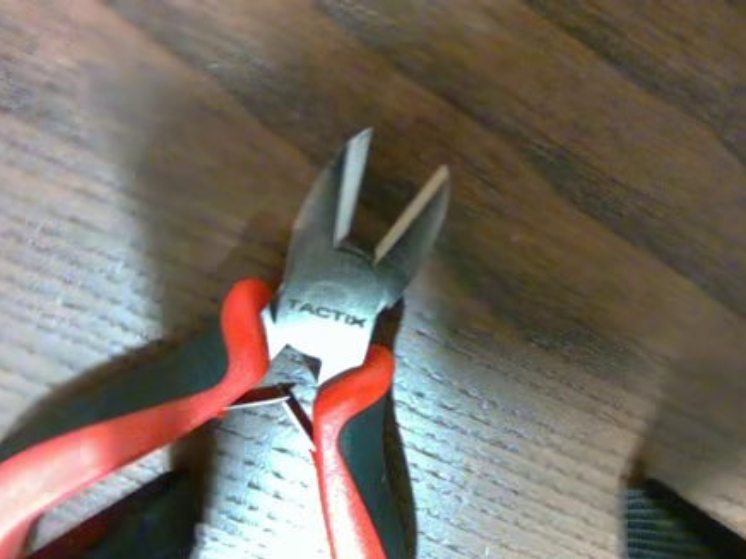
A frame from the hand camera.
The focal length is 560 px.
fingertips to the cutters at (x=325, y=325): 4.1 centimeters.
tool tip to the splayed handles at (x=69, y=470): 5.2 centimeters.
